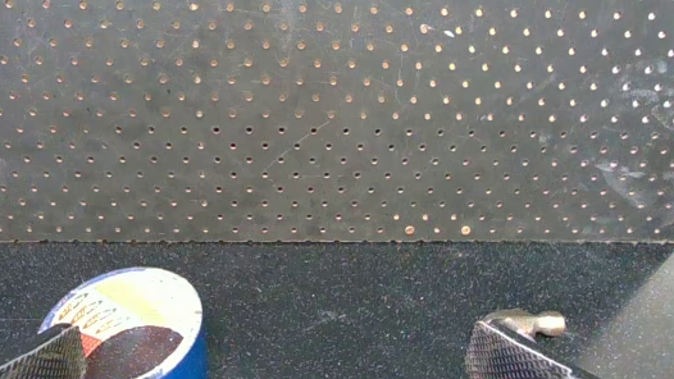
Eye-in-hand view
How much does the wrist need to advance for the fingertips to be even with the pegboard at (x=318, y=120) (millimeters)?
245mm.
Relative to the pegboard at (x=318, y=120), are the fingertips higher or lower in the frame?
Lower.
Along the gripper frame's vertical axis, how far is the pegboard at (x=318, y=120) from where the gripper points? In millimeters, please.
Down 26mm.
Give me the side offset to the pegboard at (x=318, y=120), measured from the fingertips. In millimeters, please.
Right 27mm.
